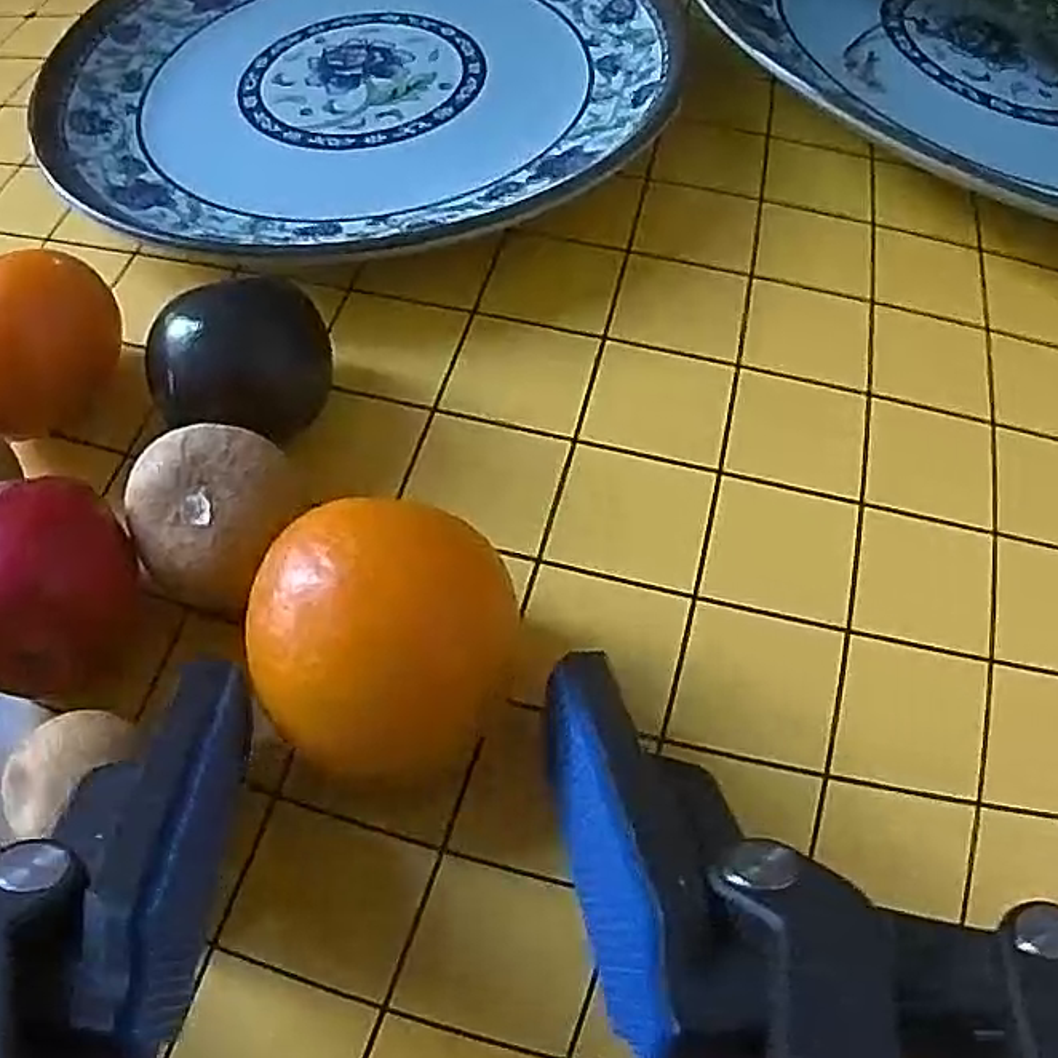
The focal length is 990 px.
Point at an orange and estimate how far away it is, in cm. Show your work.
Location: (385, 620)
Edge pixels: (343, 777), (412, 503)
Span in the image = sqrt((412 - 343)^2 + (777 - 503)^2) = 283 px
True span: about 3.3 cm
Depth = focal length * true span / span in the image = 990 * 3.3 / 283 = 11.5 cm
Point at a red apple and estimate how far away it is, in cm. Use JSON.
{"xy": [31, 563], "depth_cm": 11.8}
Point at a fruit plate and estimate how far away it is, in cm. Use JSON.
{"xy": [395, 72], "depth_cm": 21.4}
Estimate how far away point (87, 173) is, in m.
0.19
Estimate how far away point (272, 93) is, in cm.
21.5
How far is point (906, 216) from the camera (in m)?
0.18
